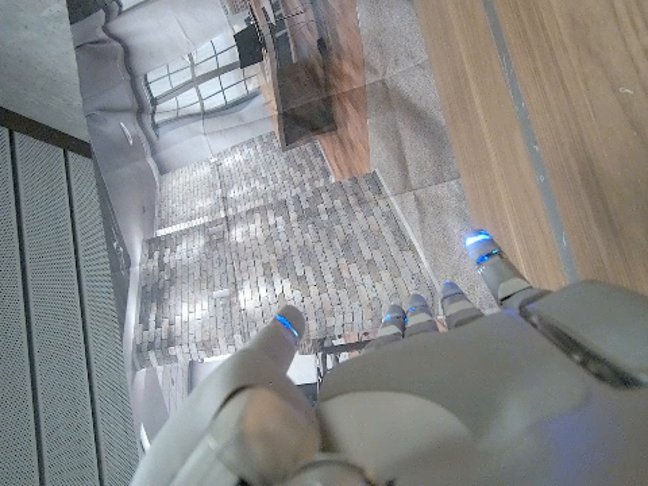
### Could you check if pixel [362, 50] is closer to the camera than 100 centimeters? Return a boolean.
True

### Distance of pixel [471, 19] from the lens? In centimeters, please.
Maybe 31.3 centimeters.

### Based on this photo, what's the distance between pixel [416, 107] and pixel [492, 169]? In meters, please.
Approximately 0.275 meters.

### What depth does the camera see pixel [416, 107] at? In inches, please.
22.6 inches from the camera.

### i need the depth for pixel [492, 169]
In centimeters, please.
The camera is 34.8 centimeters from pixel [492, 169].

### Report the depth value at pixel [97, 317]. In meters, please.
1.443 meters or so.

